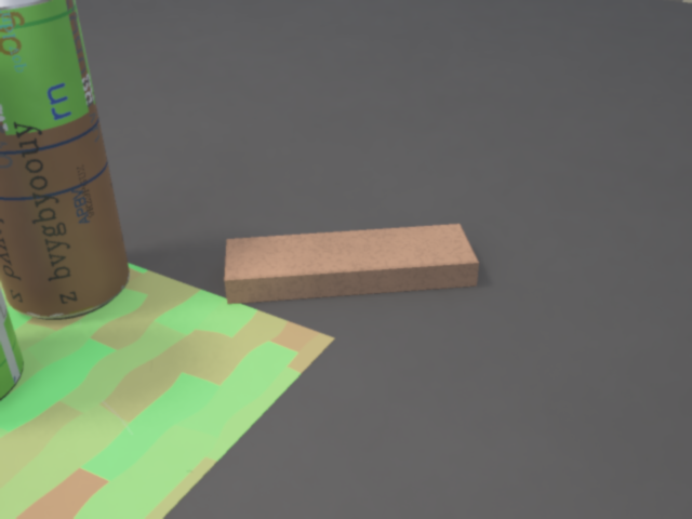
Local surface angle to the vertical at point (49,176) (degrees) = 0
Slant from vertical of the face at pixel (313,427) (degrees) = 90
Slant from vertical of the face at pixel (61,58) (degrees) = 0
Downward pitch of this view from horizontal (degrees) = 32
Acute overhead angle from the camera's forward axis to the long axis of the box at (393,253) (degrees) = 84
